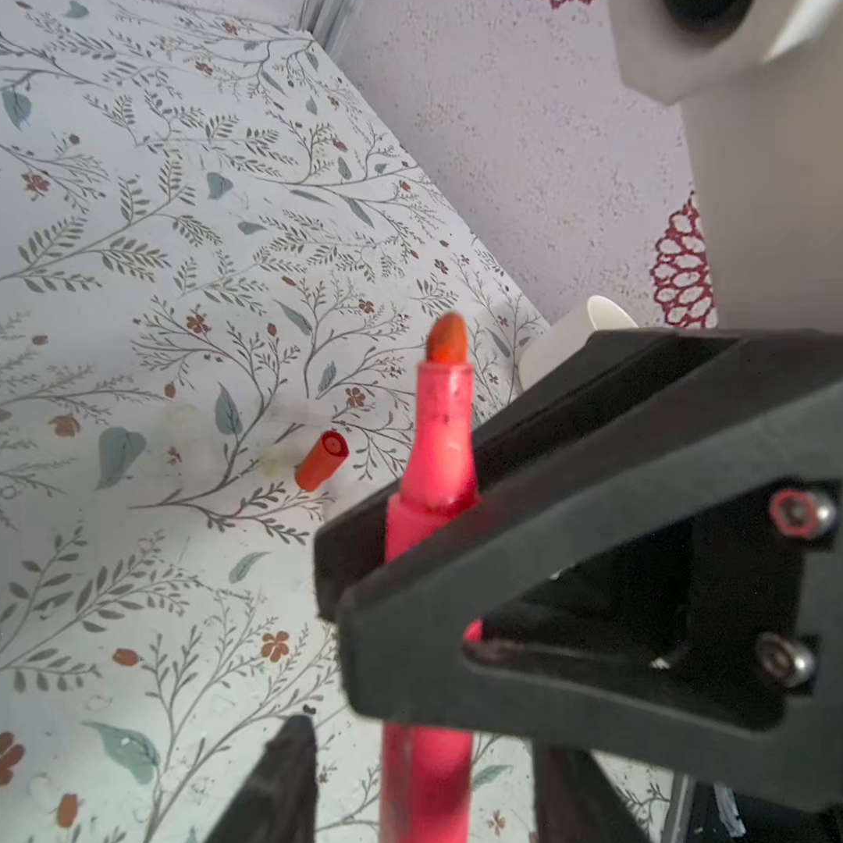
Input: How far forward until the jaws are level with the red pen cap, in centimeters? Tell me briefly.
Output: Around 19.0 cm to go.
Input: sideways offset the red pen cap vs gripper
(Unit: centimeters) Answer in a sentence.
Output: That's 5.7 cm to the left.
